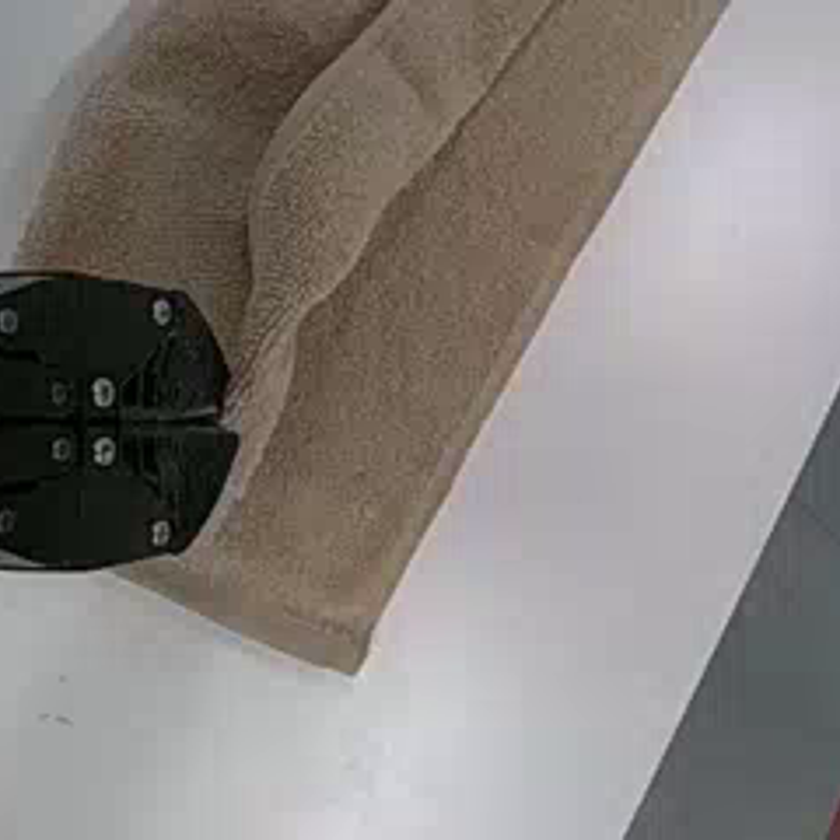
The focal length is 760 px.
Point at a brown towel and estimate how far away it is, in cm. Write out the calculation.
Location: (449, 113)
Edge pixels: (88, 100), (523, 341)
Size in pixels = √((523 − 88)² + (341 − 100)²) = 497 px
True size ≈ 17.9 cm
Distance from the camera = focal length × true size / size in pixels = 760 × 17.9 / 497 = 27.4 cm
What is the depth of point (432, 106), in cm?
29.2
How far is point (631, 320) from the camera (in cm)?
35.9
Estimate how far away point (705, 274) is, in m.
0.378
